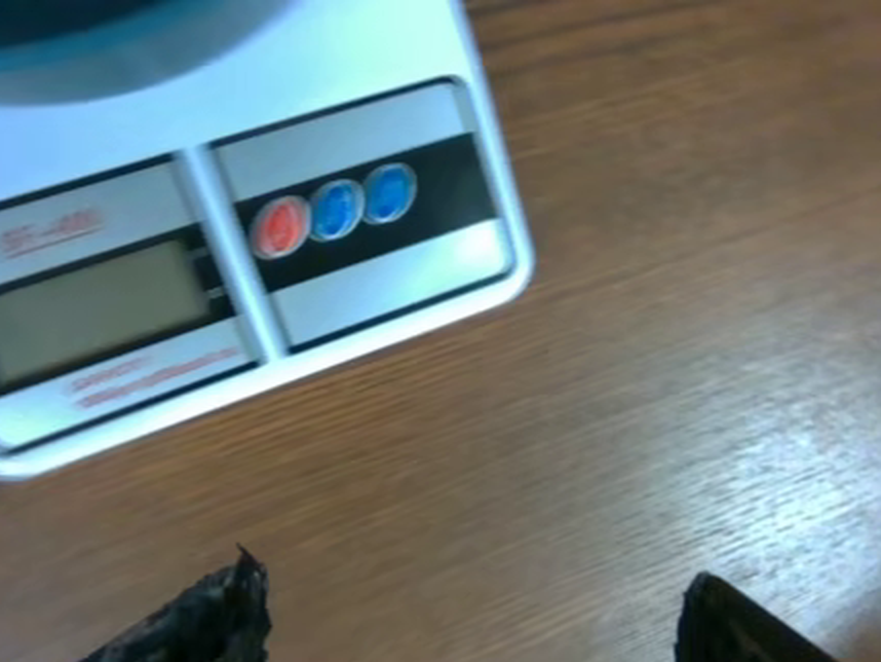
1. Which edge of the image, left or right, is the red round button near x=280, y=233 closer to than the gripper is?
Left.
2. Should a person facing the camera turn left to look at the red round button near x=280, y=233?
No.
